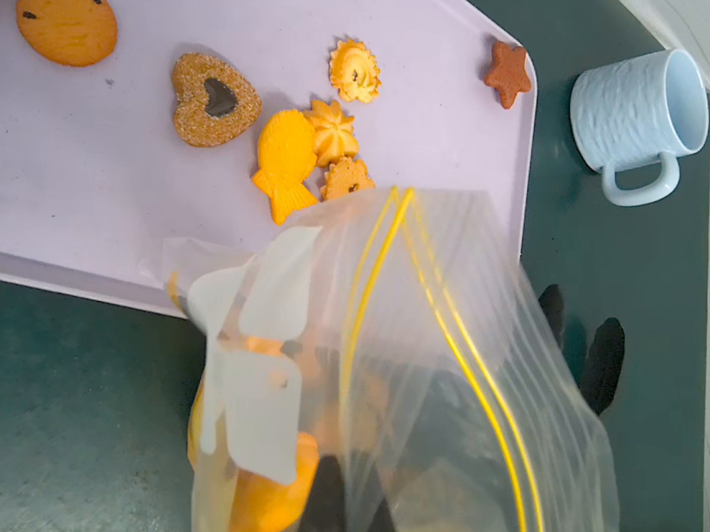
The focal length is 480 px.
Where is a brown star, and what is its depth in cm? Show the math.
Location: (508, 78)
Edge pixels: (502, 105), (517, 46)
Size in the image = √((517 − 502)² + (105 − 46)²) = 61 px
Actual size ≈ 4.8 cm
Distance = focal length × actual size ÷ size in the image = 480 × 4.8 ÷ 61 = 37.8 cm
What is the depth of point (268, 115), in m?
0.293
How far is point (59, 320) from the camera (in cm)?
22.6
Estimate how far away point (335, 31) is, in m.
0.326
